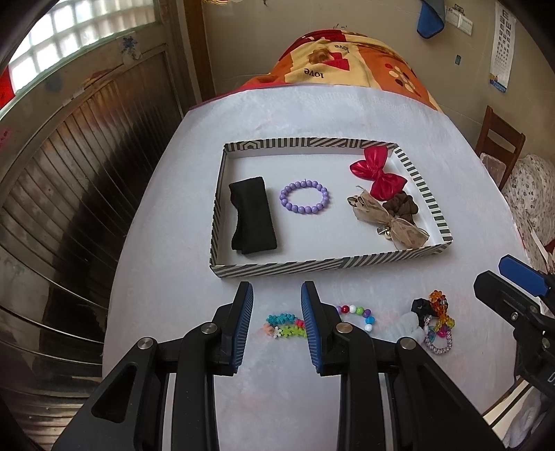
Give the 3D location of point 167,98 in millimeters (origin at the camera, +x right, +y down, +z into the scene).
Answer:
(-333, -406, 487)

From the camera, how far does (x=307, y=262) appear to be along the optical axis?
22.2cm

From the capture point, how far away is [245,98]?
42.3cm

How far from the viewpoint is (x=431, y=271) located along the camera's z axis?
0.248m

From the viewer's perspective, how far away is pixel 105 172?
31.6 centimetres

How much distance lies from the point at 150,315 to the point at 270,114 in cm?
43.9

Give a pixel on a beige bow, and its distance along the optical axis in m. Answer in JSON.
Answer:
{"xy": [388, 222], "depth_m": 0.263}

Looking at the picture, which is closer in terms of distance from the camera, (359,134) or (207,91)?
(359,134)

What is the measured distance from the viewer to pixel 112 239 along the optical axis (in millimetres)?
352

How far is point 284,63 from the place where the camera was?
1.657 ft

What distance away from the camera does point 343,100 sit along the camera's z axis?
1.364 feet

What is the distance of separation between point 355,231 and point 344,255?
0.041 m

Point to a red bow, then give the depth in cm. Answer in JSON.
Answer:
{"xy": [377, 173], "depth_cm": 31.7}

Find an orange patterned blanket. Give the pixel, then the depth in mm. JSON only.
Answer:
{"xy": [347, 66], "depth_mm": 437}

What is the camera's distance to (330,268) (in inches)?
9.69

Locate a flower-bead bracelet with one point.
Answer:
(284, 324)

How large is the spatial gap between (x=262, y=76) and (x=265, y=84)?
5.2 cm

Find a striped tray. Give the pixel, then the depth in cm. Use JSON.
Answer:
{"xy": [312, 269], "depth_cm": 24.1}

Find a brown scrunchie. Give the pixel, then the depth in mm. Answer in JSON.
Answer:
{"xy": [402, 206], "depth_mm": 283}

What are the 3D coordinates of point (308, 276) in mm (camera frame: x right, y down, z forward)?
(37, 52, 251)

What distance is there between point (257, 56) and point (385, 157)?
0.659 m

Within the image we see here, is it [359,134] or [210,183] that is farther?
[359,134]

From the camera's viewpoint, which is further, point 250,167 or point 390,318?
point 250,167
